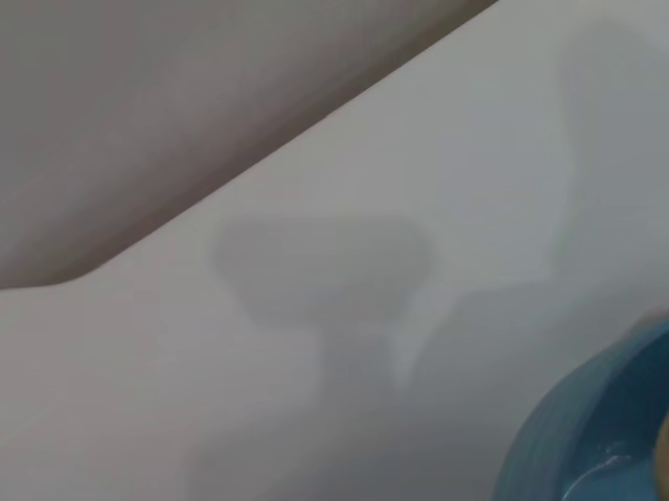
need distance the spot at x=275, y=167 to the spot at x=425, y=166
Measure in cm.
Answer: 7.8 cm
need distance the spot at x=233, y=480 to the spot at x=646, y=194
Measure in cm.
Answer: 23.5 cm
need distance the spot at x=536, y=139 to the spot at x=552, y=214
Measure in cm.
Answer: 4.3 cm
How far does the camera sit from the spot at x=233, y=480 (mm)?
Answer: 276 mm
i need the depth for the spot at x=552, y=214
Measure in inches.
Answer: 12.3 in
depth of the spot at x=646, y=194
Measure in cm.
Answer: 31.2 cm
